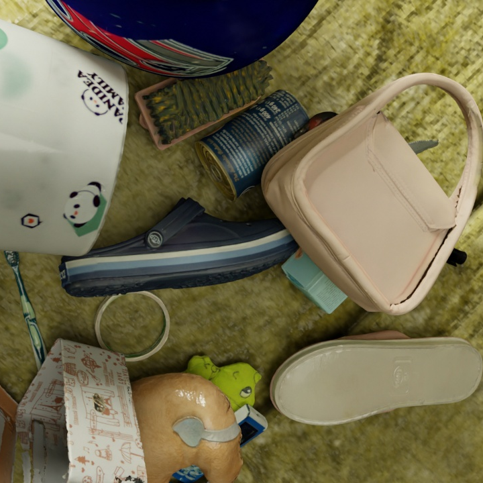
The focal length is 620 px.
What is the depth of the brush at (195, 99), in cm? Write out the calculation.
Edge pixels: (141, 124), (266, 62)
Real span parallel to the image plane ≈ 14.6 cm
Span in the image = √((266 - 141)² + (124 - 62)²) = 140 px
Depth = focal length · real span / span in the image = 620 · 14.6 / 140 = 64.7 cm
